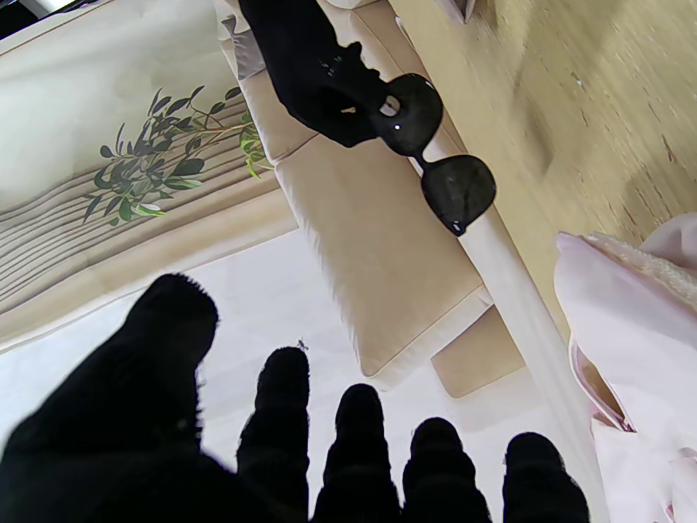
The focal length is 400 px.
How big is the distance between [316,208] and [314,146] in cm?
11.7

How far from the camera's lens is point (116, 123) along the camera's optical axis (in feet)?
2.443

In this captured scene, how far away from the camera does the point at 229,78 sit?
743 mm

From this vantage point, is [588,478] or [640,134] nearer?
[640,134]

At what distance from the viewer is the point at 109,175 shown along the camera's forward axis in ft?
2.315

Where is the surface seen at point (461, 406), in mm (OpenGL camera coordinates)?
(153, -195, -524)

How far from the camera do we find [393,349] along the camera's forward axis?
21.58 inches

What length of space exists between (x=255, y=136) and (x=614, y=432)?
0.648 metres

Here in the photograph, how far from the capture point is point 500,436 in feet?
1.661

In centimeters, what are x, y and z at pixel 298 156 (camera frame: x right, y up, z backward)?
(-8.2, 17.5, -67.2)

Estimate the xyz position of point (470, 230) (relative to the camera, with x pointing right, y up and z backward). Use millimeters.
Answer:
(186, 47, -593)

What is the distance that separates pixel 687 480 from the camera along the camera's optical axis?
26.2 centimetres

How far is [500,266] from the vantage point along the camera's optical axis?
0.567 metres

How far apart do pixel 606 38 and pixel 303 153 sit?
0.501m

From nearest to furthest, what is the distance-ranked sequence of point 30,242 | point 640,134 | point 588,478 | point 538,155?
point 640,134 < point 538,155 < point 588,478 < point 30,242

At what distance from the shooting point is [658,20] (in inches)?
7.49

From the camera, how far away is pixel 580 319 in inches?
9.59

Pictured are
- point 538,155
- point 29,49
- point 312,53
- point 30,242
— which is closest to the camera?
point 312,53

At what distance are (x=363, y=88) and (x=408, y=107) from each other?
0.039 metres

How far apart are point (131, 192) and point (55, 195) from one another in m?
0.140

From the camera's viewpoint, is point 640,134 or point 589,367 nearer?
point 640,134

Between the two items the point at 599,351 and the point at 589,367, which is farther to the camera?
the point at 589,367

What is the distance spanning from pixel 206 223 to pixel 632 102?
0.599 metres
